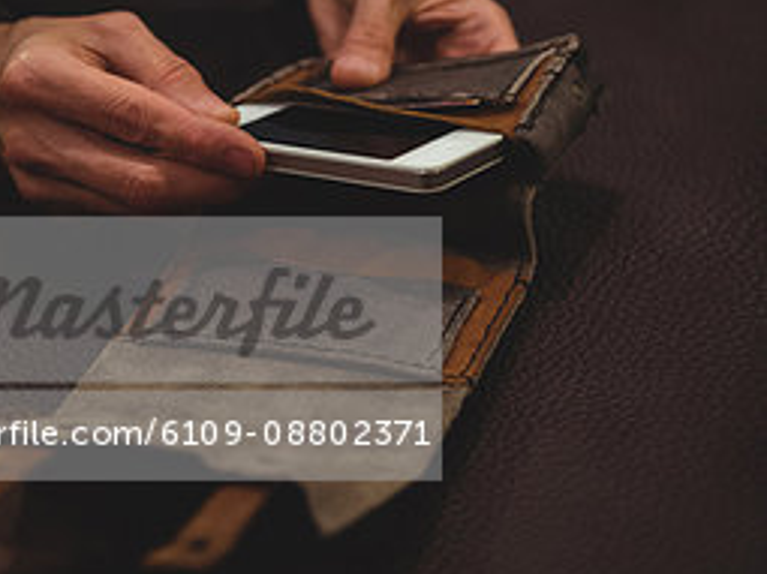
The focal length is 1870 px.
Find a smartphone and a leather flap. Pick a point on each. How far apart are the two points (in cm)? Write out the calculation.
Smartphone: at (368, 145), depth ~ 69.0 cm
Leather flap: at (467, 94), depth ~ 73.3 cm
Offset across the image ~ 4.6 cm
Depth offset = 73.3 - 69.0 = 4.3 cm
Straight-line distance = sqrt(offset across the image**2 + depth offset**2) = sqrt(4.6**2 + 4.3**2) = 6.3 cm
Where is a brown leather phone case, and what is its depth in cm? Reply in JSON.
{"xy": [485, 199], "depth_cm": 71.0}
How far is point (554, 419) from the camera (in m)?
0.677
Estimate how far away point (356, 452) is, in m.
0.609
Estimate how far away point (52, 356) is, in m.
0.715
